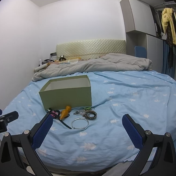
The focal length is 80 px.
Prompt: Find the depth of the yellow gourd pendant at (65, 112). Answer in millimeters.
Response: about 324 mm

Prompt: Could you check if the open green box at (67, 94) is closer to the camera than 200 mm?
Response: nope

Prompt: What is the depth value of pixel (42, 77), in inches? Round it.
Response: about 35 in

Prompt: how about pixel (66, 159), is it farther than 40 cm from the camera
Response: nope

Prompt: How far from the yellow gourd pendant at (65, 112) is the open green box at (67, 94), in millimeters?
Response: about 77 mm

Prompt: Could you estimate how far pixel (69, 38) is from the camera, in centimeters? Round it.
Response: about 174 cm

